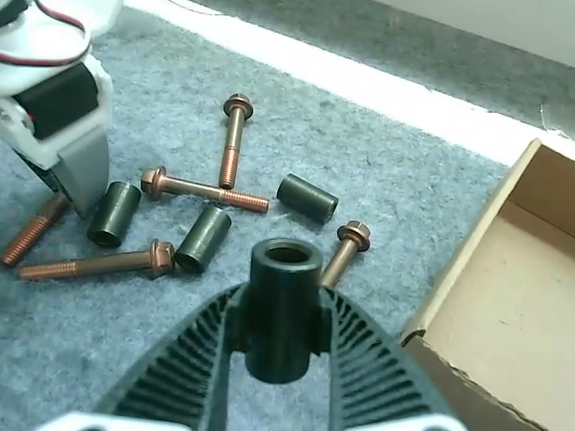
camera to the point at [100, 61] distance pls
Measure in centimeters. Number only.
33.4
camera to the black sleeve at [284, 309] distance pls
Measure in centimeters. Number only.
10.7
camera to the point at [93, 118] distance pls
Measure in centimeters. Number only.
19.9
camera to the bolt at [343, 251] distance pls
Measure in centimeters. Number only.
24.0
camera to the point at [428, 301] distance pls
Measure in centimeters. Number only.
18.7
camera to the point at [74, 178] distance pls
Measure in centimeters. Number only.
21.3
